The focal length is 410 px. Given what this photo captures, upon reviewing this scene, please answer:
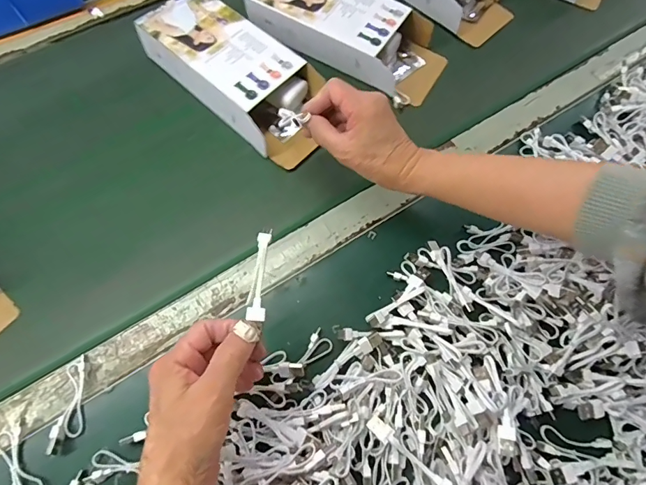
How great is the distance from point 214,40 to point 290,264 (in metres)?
0.277

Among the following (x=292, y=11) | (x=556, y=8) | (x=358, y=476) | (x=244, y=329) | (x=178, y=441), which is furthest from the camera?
(x=556, y=8)

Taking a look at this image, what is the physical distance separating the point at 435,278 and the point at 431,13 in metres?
0.375

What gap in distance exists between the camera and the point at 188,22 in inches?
18.94

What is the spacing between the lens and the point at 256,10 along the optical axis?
0.514m

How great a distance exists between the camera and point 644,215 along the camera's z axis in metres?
0.269

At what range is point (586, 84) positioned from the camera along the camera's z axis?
519 millimetres

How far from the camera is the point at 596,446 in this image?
0.371m

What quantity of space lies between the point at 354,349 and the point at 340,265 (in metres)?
0.087

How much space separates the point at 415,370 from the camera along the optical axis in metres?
0.382

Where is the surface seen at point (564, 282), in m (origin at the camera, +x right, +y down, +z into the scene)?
(0.225, 0.037, 0.383)

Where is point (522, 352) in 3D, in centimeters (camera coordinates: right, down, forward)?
(18.5, 10.1, 38.2)

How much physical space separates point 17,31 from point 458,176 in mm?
595

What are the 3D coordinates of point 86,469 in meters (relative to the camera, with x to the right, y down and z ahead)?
(-0.197, 0.189, 0.352)

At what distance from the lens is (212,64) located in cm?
46.3

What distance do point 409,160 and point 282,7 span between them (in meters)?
0.281

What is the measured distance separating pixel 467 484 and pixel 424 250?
20.9 centimetres

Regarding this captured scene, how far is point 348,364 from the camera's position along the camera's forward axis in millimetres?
381

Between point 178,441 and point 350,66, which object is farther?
point 350,66

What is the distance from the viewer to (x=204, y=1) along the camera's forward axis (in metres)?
0.498

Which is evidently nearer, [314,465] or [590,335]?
[314,465]

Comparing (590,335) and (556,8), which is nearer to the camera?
(590,335)

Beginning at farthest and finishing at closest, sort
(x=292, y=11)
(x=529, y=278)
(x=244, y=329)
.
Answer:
(x=292, y=11) > (x=529, y=278) > (x=244, y=329)
